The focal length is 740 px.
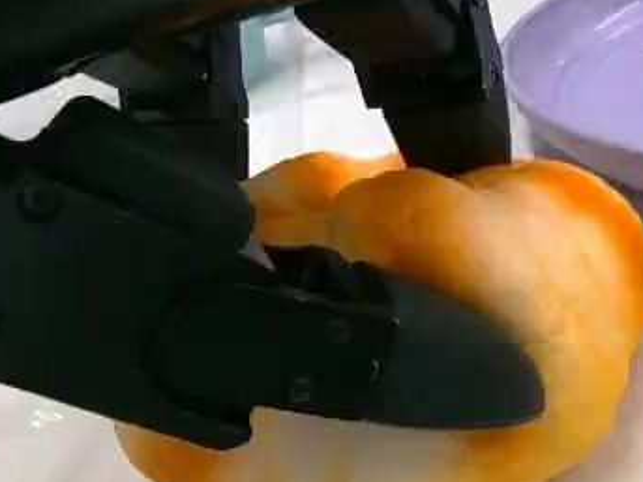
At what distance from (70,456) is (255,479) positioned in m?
0.078

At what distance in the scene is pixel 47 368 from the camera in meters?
0.084

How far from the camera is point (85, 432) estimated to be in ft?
0.624

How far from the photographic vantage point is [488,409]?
10.6 centimetres

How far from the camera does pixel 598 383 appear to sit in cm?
12.2

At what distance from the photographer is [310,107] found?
1.116 feet

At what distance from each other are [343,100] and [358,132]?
0.134ft

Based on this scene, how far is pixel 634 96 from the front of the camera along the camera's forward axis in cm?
24.0

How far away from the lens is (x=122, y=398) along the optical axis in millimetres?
87

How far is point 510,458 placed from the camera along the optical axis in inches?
4.68

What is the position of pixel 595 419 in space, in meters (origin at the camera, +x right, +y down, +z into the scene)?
(0.045, 0.030, 0.123)

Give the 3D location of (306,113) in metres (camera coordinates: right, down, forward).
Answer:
(-0.007, -0.058, 0.334)

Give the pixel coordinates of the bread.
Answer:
(520, 257)
